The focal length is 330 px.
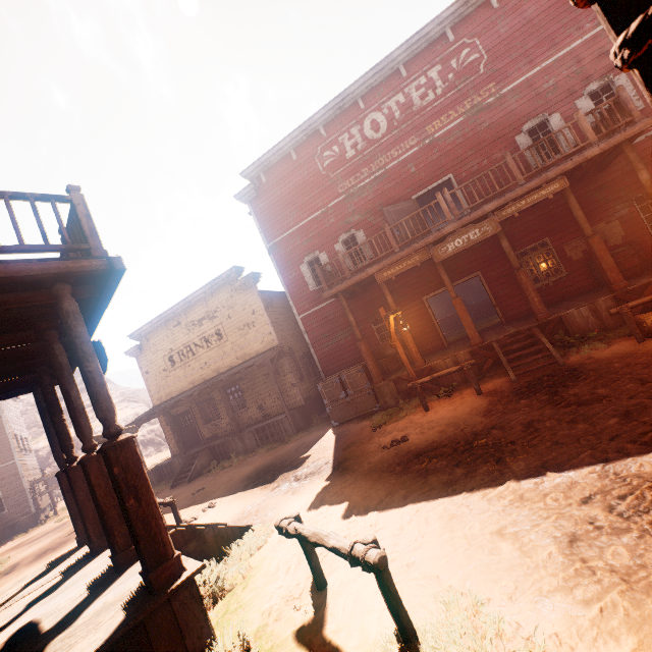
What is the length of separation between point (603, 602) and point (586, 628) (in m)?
0.26

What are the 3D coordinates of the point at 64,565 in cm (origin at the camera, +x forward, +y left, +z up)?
(607, 486, -446)

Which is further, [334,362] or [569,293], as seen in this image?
[334,362]

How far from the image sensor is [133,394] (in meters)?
61.2

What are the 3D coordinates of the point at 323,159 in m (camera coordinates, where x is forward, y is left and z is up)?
(15.13, 0.12, 7.73)

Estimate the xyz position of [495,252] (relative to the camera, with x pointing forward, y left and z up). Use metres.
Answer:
(12.70, -6.61, 2.88)

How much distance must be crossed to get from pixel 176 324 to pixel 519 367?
56.9ft

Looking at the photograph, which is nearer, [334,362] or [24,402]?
[334,362]

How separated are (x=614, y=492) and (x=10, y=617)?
7.93 meters

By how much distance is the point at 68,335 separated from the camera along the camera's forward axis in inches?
153

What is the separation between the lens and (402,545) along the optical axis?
4098mm

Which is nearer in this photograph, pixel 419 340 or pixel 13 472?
pixel 419 340

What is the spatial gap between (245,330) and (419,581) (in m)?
15.1

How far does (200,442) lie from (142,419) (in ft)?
12.8

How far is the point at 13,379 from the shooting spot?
6801 mm

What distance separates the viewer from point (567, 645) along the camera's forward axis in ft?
7.52

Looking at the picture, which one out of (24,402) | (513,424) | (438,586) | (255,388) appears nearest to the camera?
(438,586)

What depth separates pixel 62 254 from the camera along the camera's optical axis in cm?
520

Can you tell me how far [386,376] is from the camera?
12852 millimetres

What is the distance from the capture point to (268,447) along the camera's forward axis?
47.6 ft

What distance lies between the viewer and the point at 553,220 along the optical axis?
11.9 metres

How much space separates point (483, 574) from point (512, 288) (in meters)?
11.6

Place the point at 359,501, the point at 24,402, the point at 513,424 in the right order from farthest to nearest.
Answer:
the point at 24,402 → the point at 513,424 → the point at 359,501
